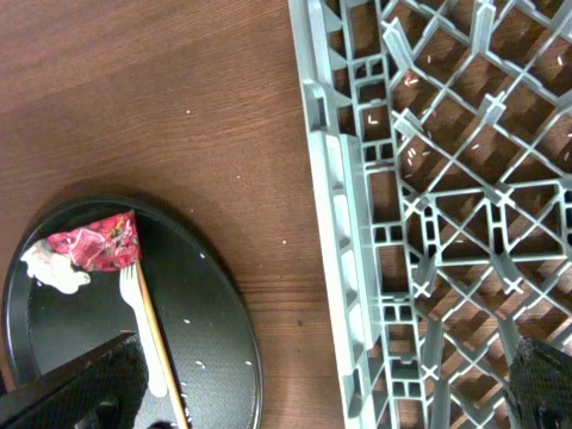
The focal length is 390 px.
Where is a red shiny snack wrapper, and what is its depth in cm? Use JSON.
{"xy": [99, 246], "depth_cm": 41.2}
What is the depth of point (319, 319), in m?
0.364
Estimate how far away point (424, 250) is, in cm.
31.2
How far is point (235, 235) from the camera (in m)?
0.384
